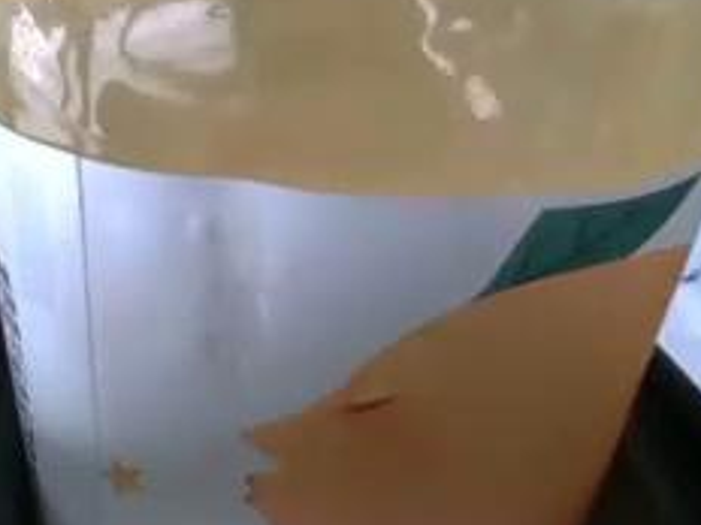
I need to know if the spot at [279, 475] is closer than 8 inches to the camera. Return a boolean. True
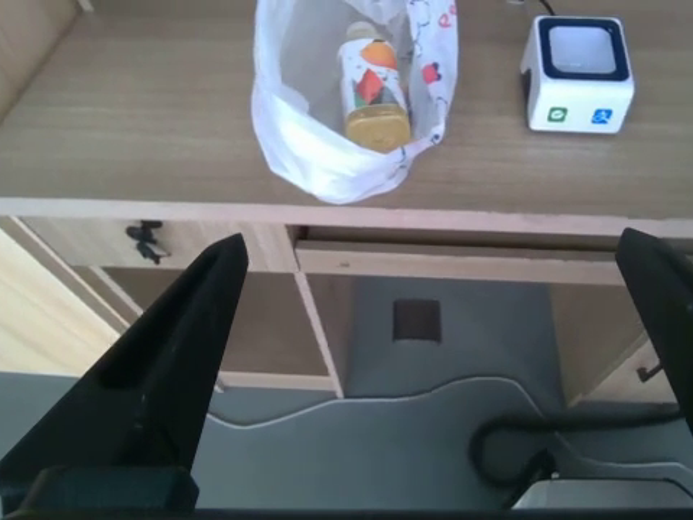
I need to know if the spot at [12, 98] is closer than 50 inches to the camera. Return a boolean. True
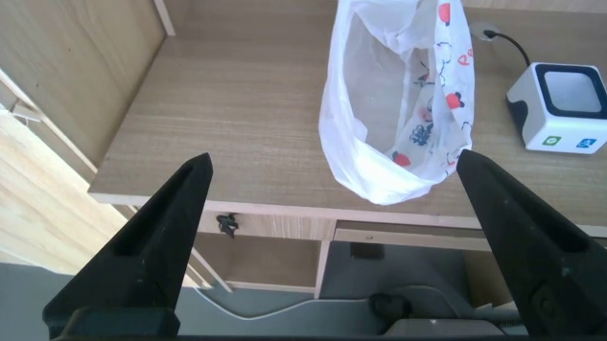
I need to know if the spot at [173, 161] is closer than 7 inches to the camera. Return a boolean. False
